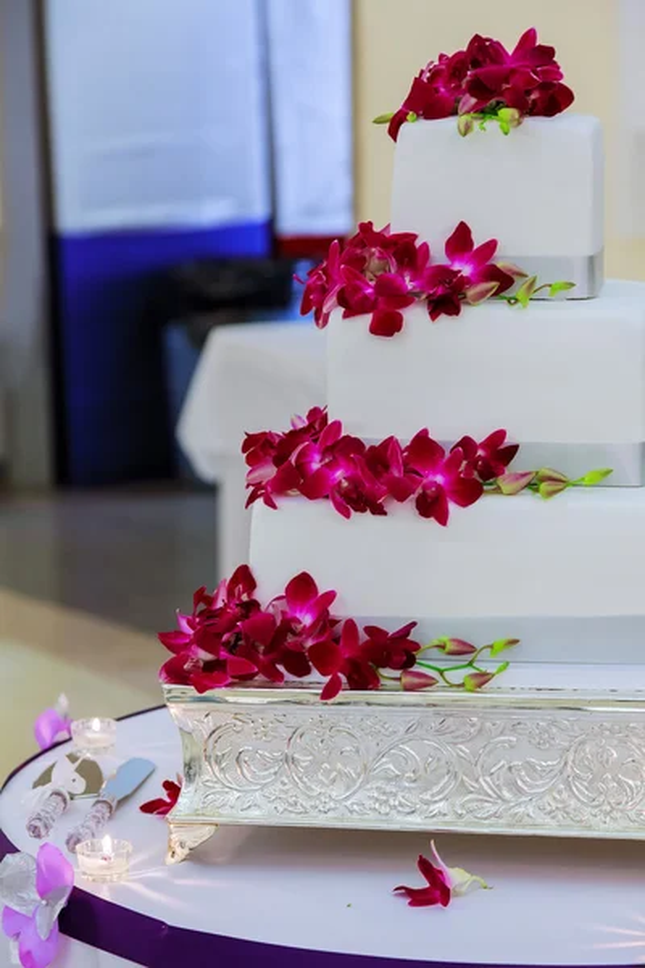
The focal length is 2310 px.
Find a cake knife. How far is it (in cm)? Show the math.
Pixel: (110, 801)
Edges: (68, 849), (145, 760)
Apparent size = sqrt((145 - 68)^2 + (849 - 760)^2) = 118 px
Physical size ≈ 9.4 cm
Distance from the camera = focal length * physical size / apparent size = 2310 * 9.4 / 118 = 184.0 cm
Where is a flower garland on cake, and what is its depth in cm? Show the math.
Pixel: (391, 471)
Edges: (245, 458), (603, 478)
Apparent size = sqrt((603 - 245)^2 + (478 - 458)^2) = 359 px
Physical size ≈ 26.9 cm
Distance from the camera = focal length * physical size / apparent size = 2310 * 26.9 / 359 = 173.1 cm
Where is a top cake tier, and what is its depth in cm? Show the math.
Pixel: (508, 192)
Edges: (395, 162), (602, 218)
Apparent size = sqrt((602 - 395)^2 + (218 - 162)^2) = 214 px
Physical size ≈ 16.2 cm
Distance from the camera = focal length * physical size / apparent size = 2310 * 16.2 / 214 = 174.9 cm
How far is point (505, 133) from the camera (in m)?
1.731
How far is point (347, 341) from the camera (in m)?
1.763
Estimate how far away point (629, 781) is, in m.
1.695
